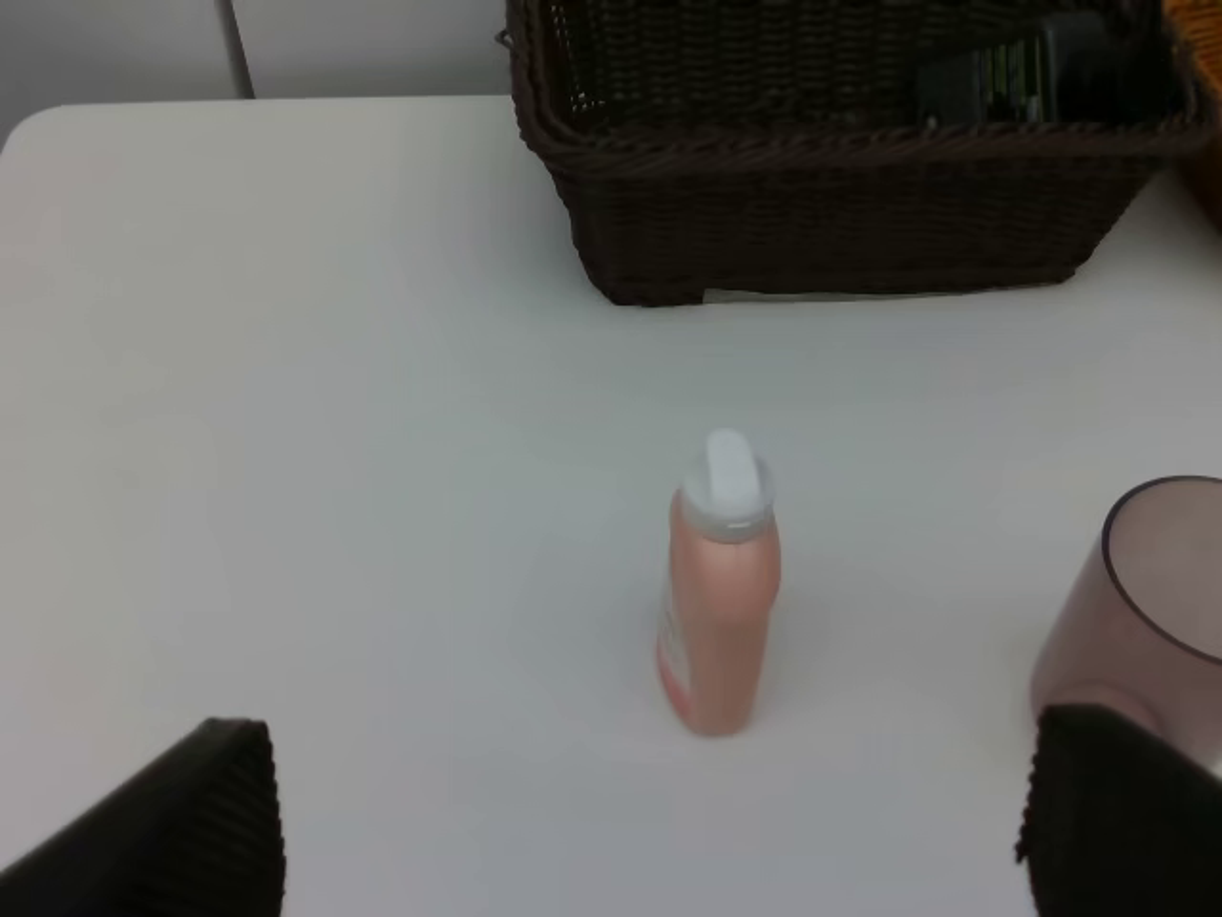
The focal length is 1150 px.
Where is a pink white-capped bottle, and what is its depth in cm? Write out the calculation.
Position in the image: (718, 614)
Endpoints: (667, 577), (777, 589)
Apparent size = √((777 − 667)² + (589 − 577)²) = 111 px
Physical size ≈ 3.5 cm
Depth = focal length × physical size ÷ apparent size = 1150 × 3.5 ÷ 111 = 36.3 cm
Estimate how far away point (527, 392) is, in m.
0.503
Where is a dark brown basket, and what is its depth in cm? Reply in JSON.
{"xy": [820, 209], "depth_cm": 48.4}
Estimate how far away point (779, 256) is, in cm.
51.1
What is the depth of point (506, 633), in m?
0.427
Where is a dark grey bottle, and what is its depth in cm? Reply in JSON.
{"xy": [1032, 67], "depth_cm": 49.3}
